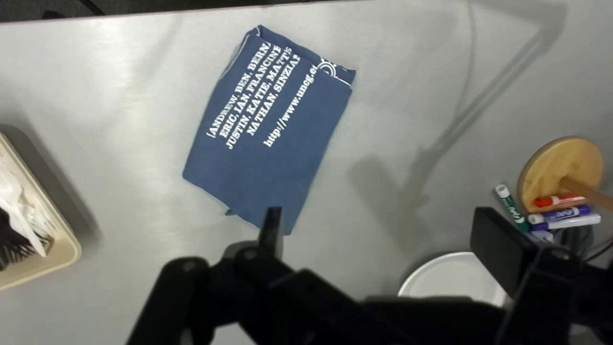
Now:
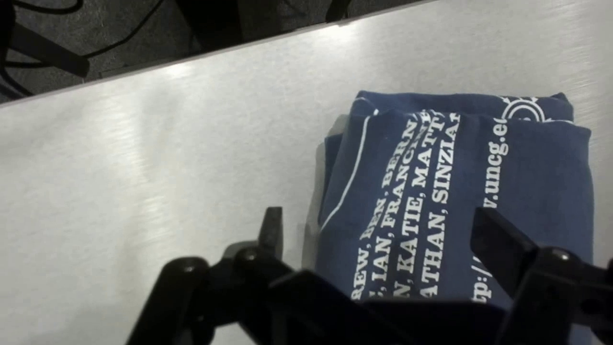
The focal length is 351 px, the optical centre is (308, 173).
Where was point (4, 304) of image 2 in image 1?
[90, 113]
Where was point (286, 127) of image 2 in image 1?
[229, 55]
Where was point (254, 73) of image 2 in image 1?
[217, 25]
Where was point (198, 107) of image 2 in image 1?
[187, 37]
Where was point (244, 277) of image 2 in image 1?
on the gripper
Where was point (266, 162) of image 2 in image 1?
[217, 70]
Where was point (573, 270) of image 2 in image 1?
on the gripper
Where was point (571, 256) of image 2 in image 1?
on the gripper
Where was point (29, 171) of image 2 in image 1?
[105, 54]
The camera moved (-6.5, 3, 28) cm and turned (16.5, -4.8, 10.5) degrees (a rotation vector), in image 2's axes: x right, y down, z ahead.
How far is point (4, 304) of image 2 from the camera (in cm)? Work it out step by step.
In image 1: (90, 113)
Lens distortion: small
Without the rotation = (90, 113) rotated by (-16.5, 4.8, -10.5) degrees = (129, 251)
Parallax in x = 129 - 4 = 125 px
Pixels from centre = 129 - 308 = -179 px
Depth = (focal length · move right - pixels from centre · move ahead) / parallax = (351 · (-6.5) - (-179) · 28) / 125 = (-2281.5 - (-5012)) / 125 = 2730.5 / 125 = 21.8 cm
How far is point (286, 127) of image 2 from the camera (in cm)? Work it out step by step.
In image 1: (229, 55)
Lens distortion: small
Without the rotation = (229, 55) rotated by (-16.5, 4.8, -10.5) degrees = (252, 173)
Parallax in y = 173 - 127 = 46 px
Pixels from centre = 173 - 173 = 0 px
Depth = (focal length · move down - pixels from centre · move ahead) / parallax = (351 · 3 - 0 · 28) / 46 = (1053 - 0) / 46 = 1053 / 46 = 22.9 cm
